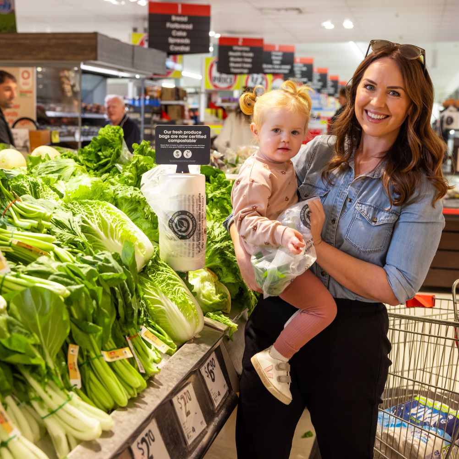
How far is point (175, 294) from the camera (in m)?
1.853
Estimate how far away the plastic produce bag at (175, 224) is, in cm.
197.2
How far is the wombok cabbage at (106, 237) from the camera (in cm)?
190.1
